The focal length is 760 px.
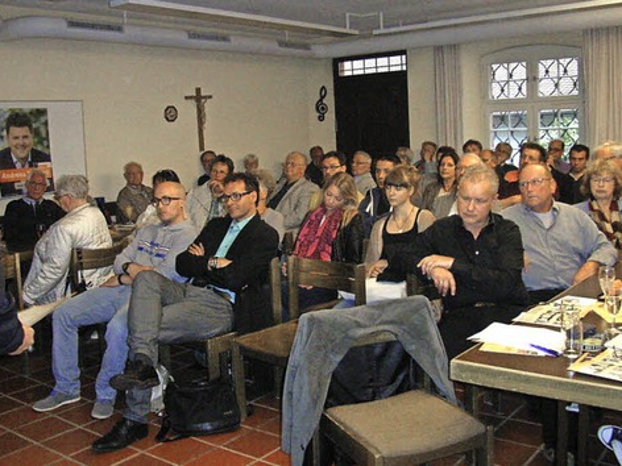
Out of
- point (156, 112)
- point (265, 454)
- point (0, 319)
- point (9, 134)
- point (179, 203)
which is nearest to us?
point (0, 319)

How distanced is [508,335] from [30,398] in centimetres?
320

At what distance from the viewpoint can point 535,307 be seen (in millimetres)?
3165

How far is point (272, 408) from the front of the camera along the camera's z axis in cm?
432

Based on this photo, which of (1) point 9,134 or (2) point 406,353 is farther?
(1) point 9,134

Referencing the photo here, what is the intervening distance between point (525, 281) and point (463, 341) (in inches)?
32.7

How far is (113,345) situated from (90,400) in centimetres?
58

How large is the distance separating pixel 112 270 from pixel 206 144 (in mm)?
5710

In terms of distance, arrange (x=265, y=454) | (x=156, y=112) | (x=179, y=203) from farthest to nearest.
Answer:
(x=156, y=112) > (x=179, y=203) > (x=265, y=454)

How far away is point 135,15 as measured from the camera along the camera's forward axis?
9.19 m

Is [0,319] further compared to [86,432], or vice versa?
[86,432]

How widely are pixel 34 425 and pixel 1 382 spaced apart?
92 centimetres

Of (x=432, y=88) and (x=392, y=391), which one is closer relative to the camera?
(x=392, y=391)

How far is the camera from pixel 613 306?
9.30ft

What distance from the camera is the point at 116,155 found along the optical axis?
9721 mm

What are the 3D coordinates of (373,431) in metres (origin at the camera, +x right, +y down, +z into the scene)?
(0.22, 0.70, 2.66)

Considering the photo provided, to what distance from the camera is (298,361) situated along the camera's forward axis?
272 cm

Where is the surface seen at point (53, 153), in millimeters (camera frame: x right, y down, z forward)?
(-3075, -951, 9000)

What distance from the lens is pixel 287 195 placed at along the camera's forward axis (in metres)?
6.89

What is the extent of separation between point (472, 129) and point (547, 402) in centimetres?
873

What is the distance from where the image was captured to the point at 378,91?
12412mm

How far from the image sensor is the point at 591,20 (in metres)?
9.31

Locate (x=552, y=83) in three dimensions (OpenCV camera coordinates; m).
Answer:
(3.51, -2.17, 11.00)
